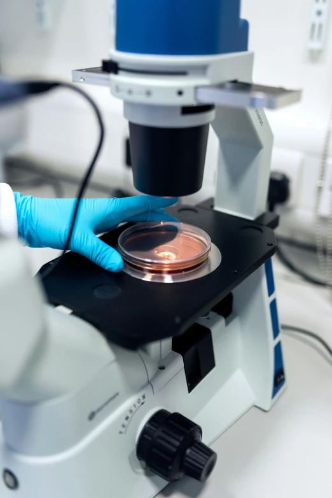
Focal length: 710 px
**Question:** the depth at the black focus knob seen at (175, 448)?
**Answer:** 60.7 centimeters or so.

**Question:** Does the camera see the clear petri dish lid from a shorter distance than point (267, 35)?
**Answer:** Yes.

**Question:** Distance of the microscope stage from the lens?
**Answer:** Its depth is about 61.9 centimeters.

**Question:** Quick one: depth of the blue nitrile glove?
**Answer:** Around 70.3 centimeters.

